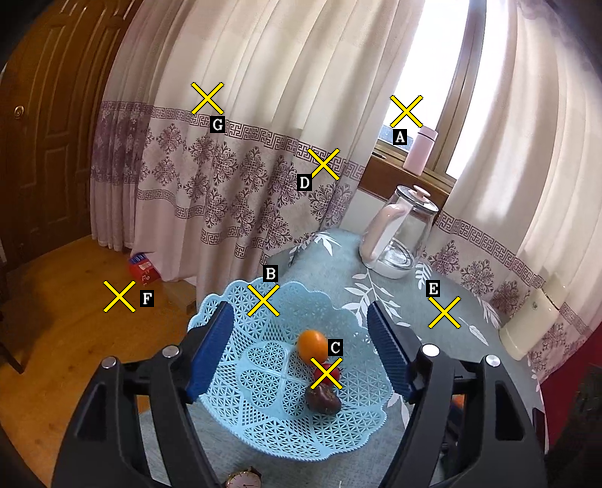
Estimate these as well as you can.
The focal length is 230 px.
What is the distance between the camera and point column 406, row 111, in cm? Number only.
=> 68.6
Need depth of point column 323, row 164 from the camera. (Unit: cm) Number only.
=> 64.3
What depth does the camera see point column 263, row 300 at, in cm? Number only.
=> 28.2
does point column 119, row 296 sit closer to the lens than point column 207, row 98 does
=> No
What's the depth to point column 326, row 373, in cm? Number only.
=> 23.0
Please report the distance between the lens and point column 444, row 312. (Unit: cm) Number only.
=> 44.7
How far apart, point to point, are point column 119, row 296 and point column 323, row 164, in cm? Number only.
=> 117.3
